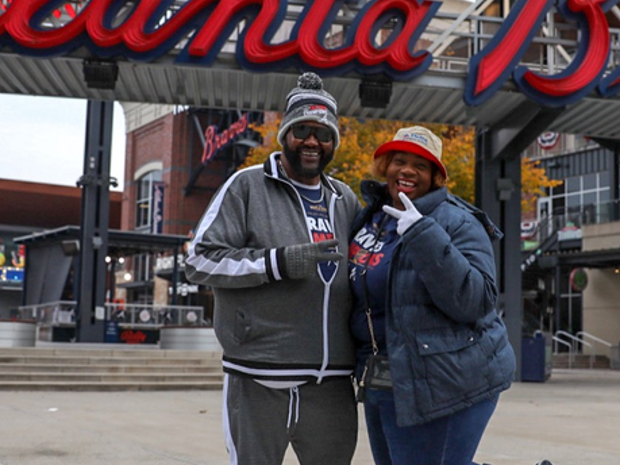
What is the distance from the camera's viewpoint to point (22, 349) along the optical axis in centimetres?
1725

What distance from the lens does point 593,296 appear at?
127 feet

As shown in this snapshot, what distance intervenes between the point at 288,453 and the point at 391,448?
14.3ft

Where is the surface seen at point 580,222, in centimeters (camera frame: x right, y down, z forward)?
(1098, -41, 3813)

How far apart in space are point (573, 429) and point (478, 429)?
282 inches

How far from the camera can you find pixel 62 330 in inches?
1216

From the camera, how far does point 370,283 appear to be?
3250 millimetres

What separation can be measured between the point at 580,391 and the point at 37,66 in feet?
36.8

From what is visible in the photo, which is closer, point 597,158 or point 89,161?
point 89,161

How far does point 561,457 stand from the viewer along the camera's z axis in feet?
24.1

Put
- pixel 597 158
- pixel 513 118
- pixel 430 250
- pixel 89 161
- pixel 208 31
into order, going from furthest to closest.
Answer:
pixel 597 158
pixel 89 161
pixel 513 118
pixel 208 31
pixel 430 250

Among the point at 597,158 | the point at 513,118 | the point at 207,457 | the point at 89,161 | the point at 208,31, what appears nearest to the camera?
the point at 207,457

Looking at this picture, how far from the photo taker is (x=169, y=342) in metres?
20.3

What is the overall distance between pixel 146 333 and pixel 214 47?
665 inches

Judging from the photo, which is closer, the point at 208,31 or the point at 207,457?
the point at 207,457

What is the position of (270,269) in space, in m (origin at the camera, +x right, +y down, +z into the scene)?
(-0.13, 0.12, 3.14)

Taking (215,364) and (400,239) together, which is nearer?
(400,239)

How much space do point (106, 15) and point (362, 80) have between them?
4.39 m

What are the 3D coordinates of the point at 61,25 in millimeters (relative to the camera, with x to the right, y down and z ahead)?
(-4167, -3479, 16258)

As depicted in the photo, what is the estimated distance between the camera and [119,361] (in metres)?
17.2

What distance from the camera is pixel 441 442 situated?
3037 millimetres

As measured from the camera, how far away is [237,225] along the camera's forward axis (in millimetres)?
3357

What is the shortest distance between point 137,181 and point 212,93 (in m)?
37.8
